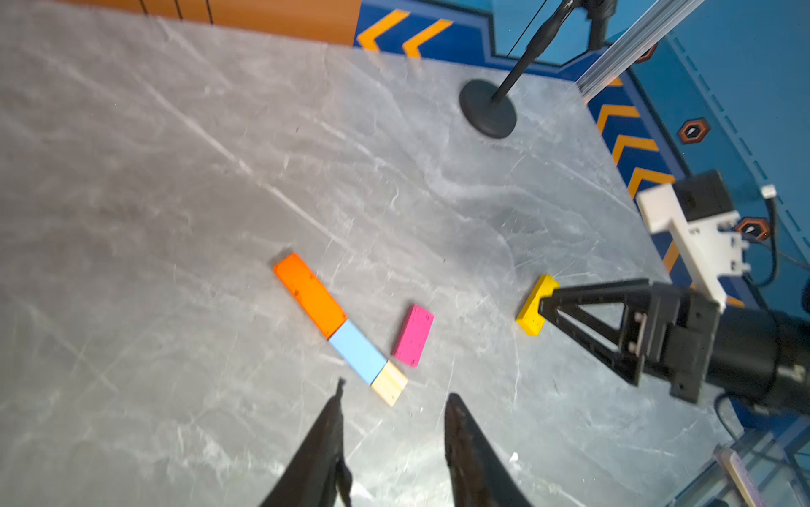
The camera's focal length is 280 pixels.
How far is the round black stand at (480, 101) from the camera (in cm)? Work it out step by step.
Actual size ~ 11.4 cm
Edges: (465, 84), (510, 133)
Apparent size = sqrt((510 - 465)**2 + (133 - 84)**2) = 67 px
Distance = focal length * actual size / apparent size = 280 * 11.4 / 67 = 47.6 cm
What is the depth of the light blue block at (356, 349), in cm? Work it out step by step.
Actual size ~ 6.0 cm
Edges: (337, 329), (378, 373)
Apparent size = sqrt((378 - 337)**2 + (373 - 329)**2) = 60 px
Distance = focal length * actual size / apparent size = 280 * 6.0 / 60 = 28.0 cm
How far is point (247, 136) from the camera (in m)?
0.35
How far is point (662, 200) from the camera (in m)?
0.22
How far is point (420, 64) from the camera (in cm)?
50.1
